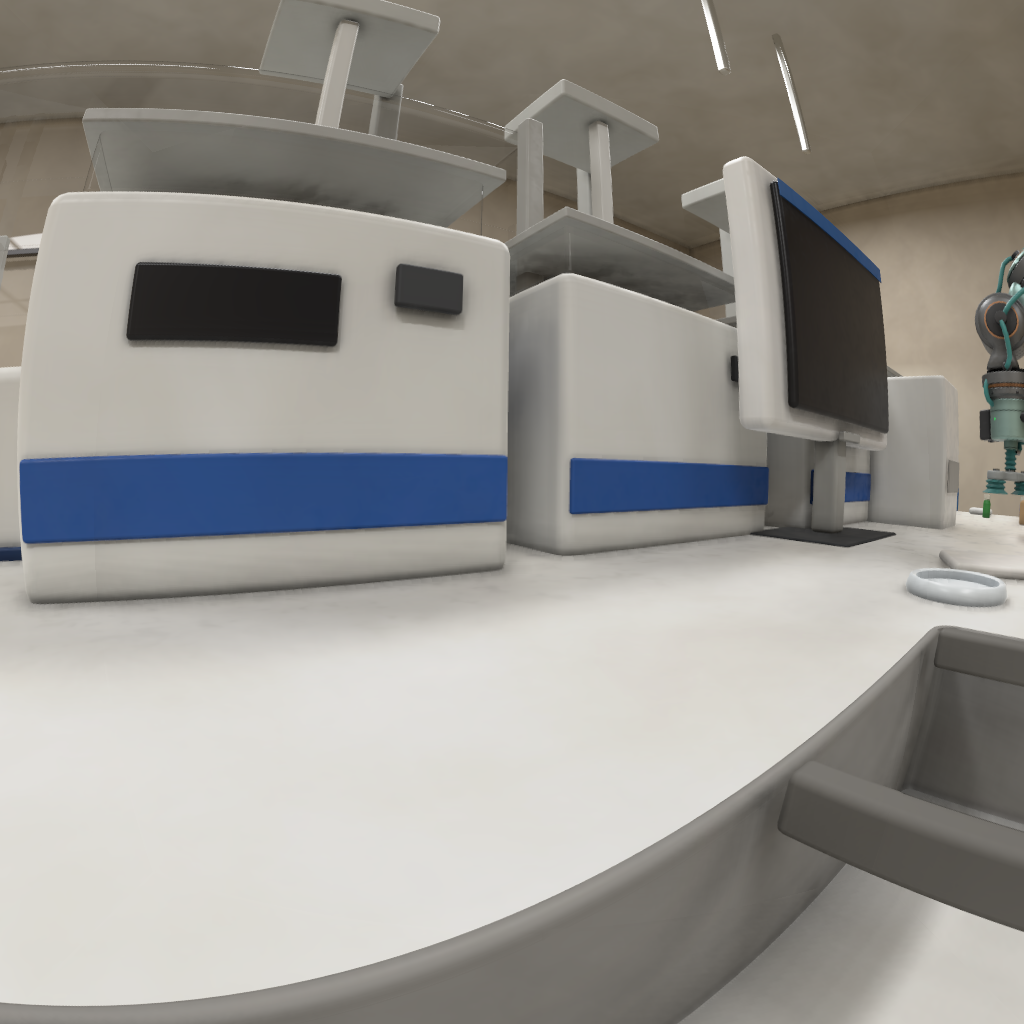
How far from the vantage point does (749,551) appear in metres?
0.798

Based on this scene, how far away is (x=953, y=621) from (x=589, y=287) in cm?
64.0

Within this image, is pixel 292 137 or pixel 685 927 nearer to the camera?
pixel 685 927

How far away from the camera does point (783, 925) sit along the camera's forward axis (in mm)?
105

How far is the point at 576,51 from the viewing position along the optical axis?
215.9 cm

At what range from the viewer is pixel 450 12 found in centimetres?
184.4

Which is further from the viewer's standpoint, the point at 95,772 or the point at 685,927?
the point at 95,772

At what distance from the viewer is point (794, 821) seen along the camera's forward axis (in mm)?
68

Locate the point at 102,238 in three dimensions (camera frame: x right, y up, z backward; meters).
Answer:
(-0.401, 0.268, -0.363)

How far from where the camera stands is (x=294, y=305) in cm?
47.7

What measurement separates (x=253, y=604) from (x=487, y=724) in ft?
0.988

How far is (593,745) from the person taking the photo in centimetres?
22.9

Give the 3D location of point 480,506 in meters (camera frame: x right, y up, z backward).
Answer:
(-0.036, 0.006, -0.616)

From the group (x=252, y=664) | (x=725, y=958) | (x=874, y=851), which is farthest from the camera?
(x=252, y=664)

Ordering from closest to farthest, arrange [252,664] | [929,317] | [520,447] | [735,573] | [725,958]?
[725,958] < [252,664] < [735,573] < [520,447] < [929,317]

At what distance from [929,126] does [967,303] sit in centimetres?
133.1

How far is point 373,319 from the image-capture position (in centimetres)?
53.1

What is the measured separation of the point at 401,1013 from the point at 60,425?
0.542 meters

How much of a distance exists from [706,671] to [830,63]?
3.441 m

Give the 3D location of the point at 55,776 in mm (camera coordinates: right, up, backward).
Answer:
(-194, -112, -146)

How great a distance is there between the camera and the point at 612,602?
495mm

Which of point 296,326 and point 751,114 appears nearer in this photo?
point 296,326

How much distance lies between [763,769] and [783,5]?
3155mm
